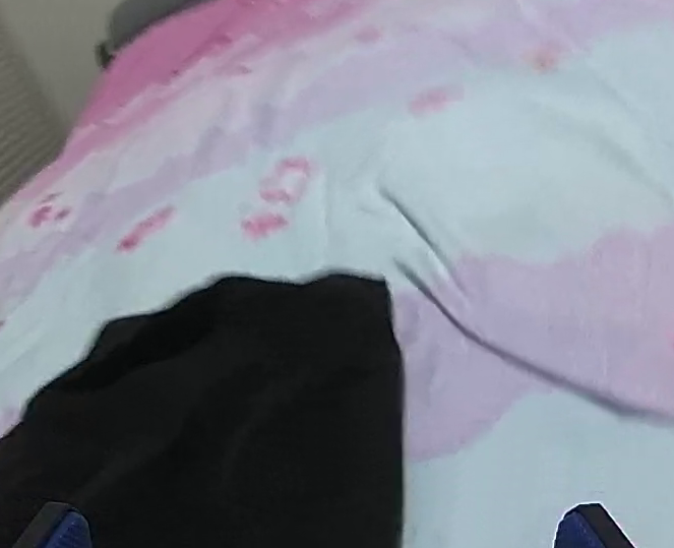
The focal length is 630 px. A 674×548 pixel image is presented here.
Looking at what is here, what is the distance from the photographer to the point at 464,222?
362mm

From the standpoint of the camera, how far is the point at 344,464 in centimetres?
24.6

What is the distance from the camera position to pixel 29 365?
49.3 centimetres

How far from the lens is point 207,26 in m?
1.573

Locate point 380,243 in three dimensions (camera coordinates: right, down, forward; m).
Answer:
(0.028, -0.019, 0.399)

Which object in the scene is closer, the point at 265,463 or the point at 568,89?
the point at 265,463

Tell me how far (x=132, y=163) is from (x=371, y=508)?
0.710 m

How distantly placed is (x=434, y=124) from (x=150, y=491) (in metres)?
0.313

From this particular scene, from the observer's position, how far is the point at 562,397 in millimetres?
246

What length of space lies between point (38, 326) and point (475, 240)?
420mm

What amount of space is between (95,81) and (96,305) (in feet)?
7.132

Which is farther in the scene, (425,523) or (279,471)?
(279,471)

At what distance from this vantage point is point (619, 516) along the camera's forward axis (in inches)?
7.19

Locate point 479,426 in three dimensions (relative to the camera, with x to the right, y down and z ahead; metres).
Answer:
(0.060, 0.063, 0.253)

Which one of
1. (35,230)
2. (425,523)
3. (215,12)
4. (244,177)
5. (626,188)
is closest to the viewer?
(425,523)

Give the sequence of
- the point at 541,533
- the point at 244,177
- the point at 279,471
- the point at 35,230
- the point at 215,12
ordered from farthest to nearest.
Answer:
the point at 215,12
the point at 35,230
the point at 244,177
the point at 279,471
the point at 541,533

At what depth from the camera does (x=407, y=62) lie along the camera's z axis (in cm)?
59.6

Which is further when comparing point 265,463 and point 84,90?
point 84,90

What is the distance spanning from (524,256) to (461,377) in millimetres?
83

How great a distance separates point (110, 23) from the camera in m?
2.065

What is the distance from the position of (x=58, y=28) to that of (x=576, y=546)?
2682mm

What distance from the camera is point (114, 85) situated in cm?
159.7

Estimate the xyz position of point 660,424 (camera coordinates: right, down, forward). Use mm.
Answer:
(121, 54, 207)
